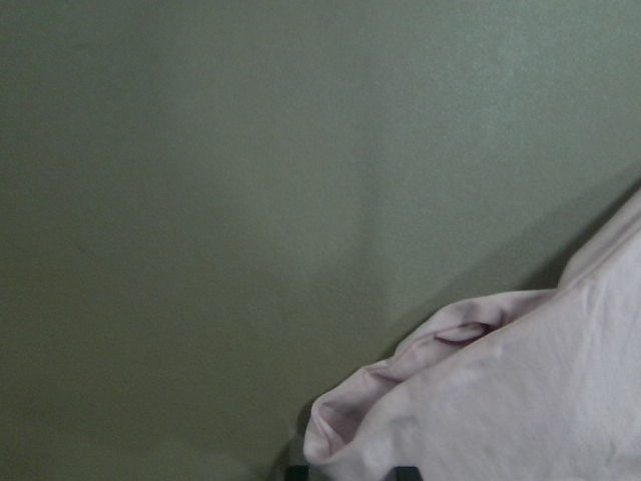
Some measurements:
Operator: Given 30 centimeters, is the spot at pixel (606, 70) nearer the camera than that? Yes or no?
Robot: Yes.
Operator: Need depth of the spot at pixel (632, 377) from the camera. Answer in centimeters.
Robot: 17.3 centimeters.
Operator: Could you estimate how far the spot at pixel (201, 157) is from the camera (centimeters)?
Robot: 16.0 centimeters.
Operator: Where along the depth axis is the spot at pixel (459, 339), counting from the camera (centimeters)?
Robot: 17.4 centimeters.
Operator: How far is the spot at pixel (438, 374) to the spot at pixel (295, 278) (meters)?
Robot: 0.060 meters.
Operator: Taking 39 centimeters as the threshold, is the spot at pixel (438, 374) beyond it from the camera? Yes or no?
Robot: No.
